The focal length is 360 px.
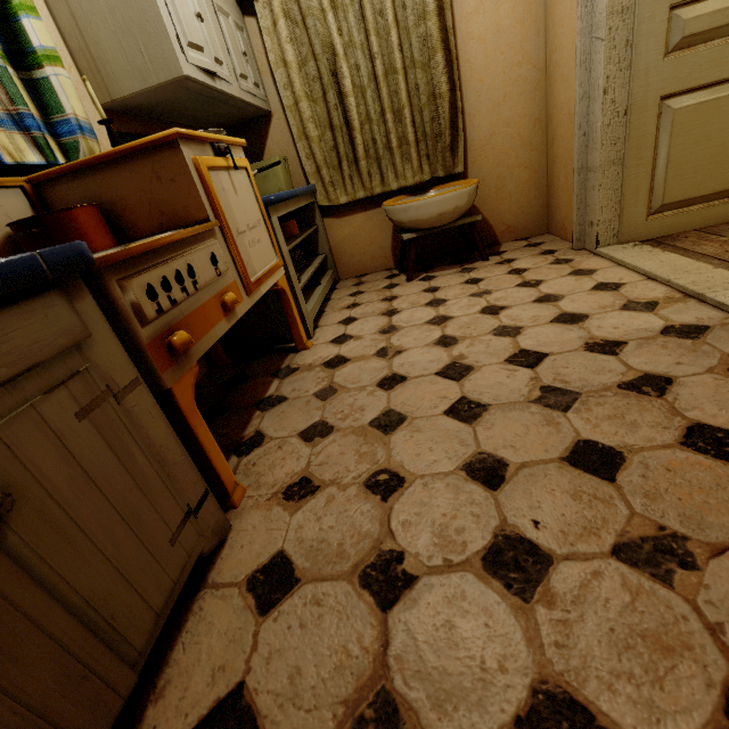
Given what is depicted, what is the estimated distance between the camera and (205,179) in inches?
50.1

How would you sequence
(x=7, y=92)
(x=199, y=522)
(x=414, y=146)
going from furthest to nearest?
1. (x=414, y=146)
2. (x=7, y=92)
3. (x=199, y=522)

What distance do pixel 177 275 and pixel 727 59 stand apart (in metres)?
2.77

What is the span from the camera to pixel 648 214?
2.19m

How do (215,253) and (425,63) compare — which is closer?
(215,253)

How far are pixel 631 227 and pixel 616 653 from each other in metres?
2.38

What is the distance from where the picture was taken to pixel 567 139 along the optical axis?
2418 millimetres

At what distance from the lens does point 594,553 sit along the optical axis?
76cm

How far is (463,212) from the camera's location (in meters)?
2.55

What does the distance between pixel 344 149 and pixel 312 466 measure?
2.56 m

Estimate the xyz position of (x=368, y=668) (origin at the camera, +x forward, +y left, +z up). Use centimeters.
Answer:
(68, -1, -56)

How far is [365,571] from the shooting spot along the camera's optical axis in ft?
2.77

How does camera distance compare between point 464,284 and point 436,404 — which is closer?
point 436,404

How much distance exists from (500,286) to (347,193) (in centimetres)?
149

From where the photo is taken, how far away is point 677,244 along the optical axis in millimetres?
2125

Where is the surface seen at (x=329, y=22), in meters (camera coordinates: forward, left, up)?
(2.40, 0.23, 2.26)

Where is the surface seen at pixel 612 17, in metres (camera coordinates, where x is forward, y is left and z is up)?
(1.79, -1.22, 1.71)

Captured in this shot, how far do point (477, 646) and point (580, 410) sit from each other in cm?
75

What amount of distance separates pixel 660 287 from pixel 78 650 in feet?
7.56

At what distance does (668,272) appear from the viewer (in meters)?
1.76

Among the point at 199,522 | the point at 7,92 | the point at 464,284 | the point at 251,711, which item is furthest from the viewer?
the point at 464,284

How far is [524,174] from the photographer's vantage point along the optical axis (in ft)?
9.38

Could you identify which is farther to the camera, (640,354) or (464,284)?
(464,284)
